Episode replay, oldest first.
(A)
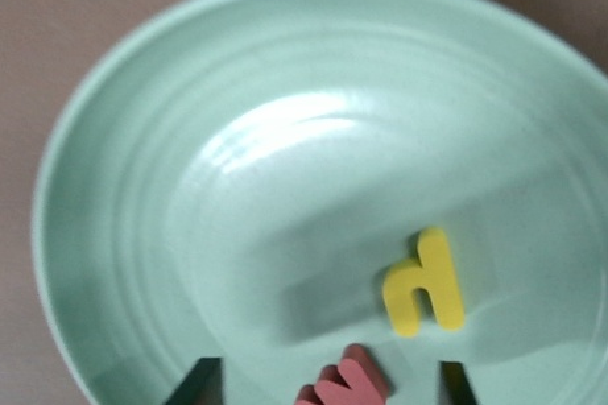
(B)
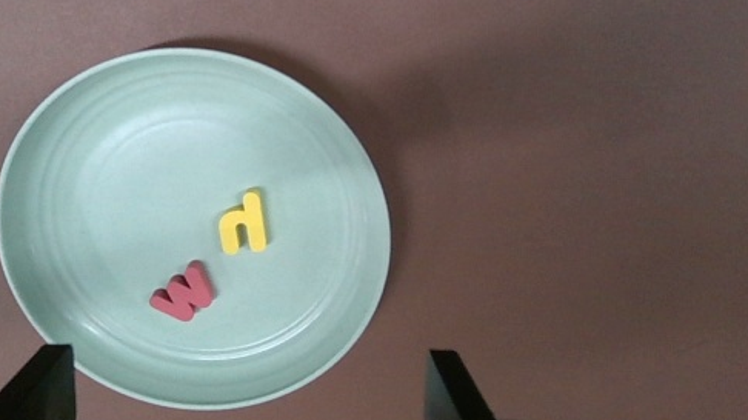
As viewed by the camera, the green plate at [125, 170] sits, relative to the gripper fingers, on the left.
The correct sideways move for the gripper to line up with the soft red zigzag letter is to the left.
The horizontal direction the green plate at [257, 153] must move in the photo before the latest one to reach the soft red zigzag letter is right.
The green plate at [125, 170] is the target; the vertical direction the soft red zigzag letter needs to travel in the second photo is up.
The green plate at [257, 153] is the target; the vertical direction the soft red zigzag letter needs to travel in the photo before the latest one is up.
